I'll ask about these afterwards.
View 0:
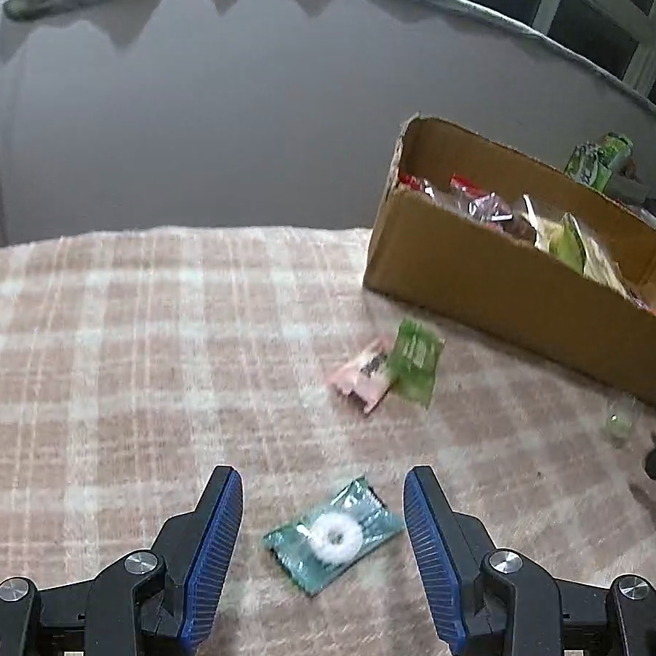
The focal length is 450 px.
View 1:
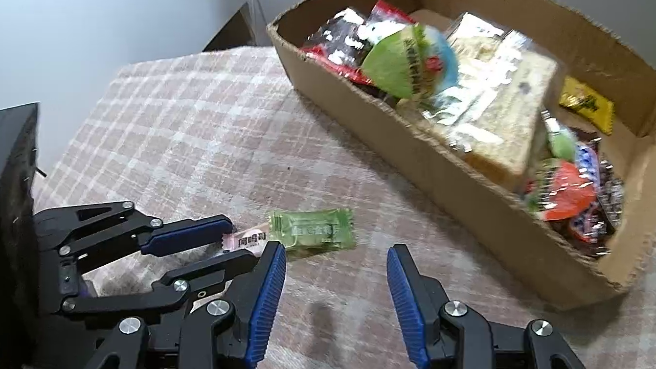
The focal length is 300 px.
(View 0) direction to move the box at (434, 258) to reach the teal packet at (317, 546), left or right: left
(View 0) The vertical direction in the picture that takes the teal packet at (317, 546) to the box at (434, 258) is up.
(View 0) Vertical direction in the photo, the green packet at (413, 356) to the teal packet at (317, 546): down.
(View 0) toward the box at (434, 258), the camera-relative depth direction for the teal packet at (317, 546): farther
